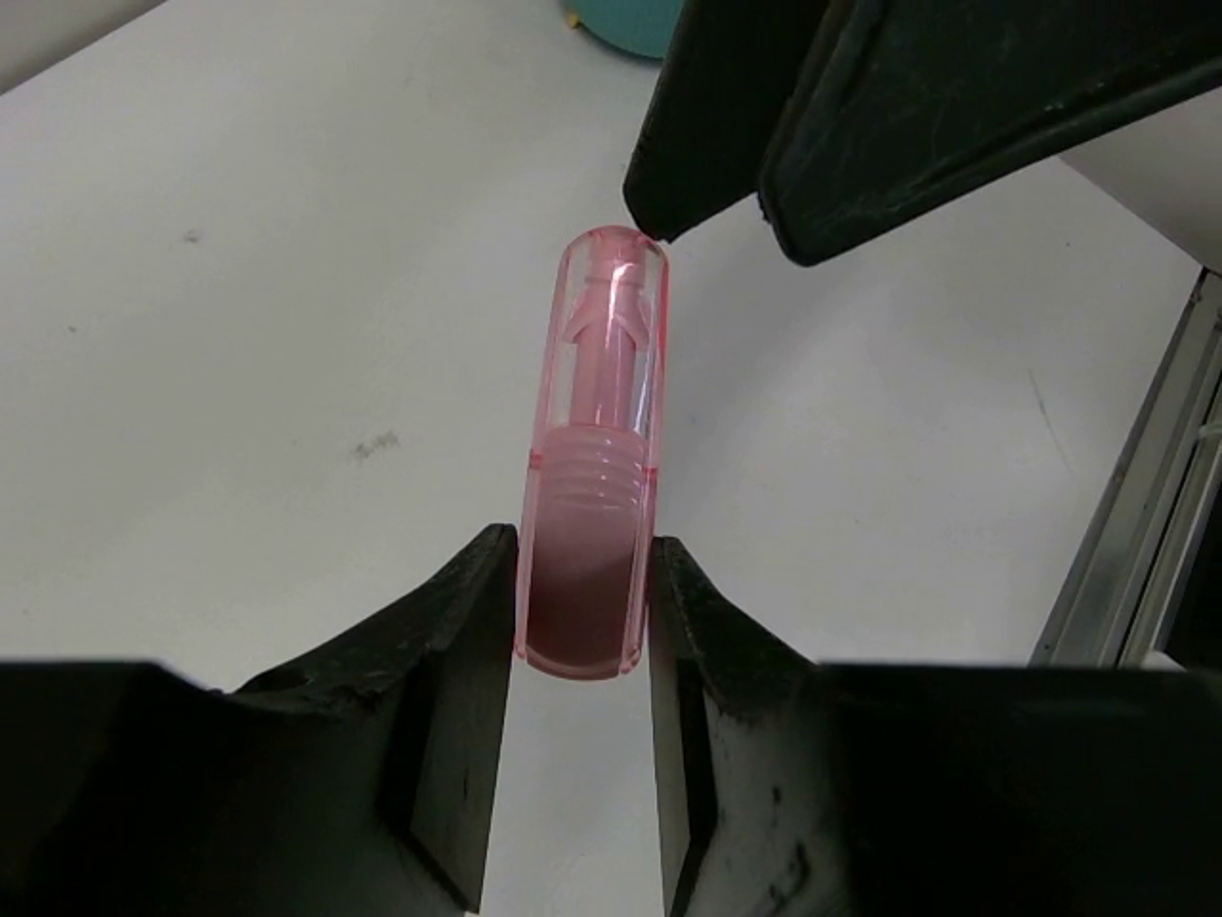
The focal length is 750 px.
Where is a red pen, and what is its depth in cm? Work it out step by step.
Location: (592, 476)
Endpoints: (573, 676), (616, 227)
Size in pixels = sqrt((616 - 573)^2 + (676 - 227)^2) = 451 px
Actual size: about 8.6 cm
Depth = focal length * actual size / size in pixels = 750 * 8.6 / 451 = 14.3 cm
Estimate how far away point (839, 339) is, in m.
0.51
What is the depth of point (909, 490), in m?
0.48
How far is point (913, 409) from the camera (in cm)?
50.2
